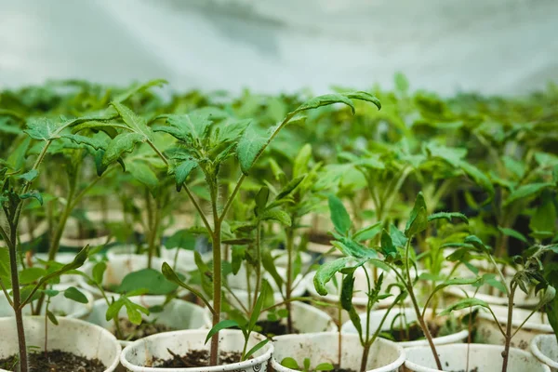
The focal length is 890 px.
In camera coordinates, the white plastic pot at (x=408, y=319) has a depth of sixty centimetres.
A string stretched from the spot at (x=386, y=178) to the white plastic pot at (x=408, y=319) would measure ten centimetres.
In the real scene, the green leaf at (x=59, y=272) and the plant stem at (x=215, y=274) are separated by eight centimetres, point to point.
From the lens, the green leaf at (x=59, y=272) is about forty-six centimetres away.
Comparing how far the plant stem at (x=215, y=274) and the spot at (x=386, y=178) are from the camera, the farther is the spot at (x=386, y=178).
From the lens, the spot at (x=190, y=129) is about forty-six centimetres away.
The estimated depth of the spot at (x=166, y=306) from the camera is sixty centimetres.
